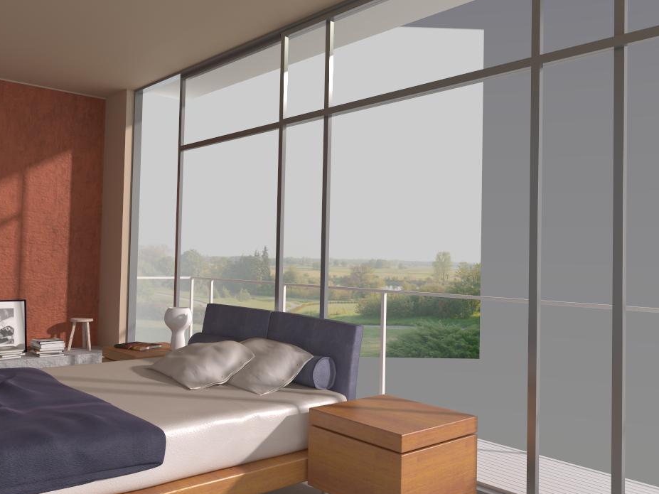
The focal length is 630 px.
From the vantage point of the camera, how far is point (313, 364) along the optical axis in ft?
12.0

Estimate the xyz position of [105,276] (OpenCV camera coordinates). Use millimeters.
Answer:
(-2561, 341, 7195)

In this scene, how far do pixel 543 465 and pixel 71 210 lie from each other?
558 cm

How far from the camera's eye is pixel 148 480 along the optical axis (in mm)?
2732

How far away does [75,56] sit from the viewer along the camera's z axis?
5822mm

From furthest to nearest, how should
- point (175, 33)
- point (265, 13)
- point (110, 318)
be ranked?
point (110, 318) → point (175, 33) → point (265, 13)

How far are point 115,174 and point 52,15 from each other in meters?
2.46

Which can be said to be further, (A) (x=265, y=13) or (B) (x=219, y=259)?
(B) (x=219, y=259)

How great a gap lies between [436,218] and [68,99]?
18464 mm

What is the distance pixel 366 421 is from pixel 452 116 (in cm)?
2253

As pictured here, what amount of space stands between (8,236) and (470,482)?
18.3 feet

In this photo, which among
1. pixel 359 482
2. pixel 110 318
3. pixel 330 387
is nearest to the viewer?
pixel 359 482

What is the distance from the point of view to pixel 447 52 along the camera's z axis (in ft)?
79.6

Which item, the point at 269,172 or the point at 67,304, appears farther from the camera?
the point at 269,172

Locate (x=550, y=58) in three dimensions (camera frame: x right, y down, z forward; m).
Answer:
(1.15, -0.98, 3.27)

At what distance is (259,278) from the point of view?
78.1 ft

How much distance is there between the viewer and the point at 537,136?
131 inches

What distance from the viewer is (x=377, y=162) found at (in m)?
24.1

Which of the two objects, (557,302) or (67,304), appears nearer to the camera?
(557,302)

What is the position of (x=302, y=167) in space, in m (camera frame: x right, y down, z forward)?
(-1.03, -3.03, 23.96)

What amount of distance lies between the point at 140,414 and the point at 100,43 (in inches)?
146

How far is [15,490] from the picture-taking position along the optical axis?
2345mm

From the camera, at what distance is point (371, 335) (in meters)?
23.9
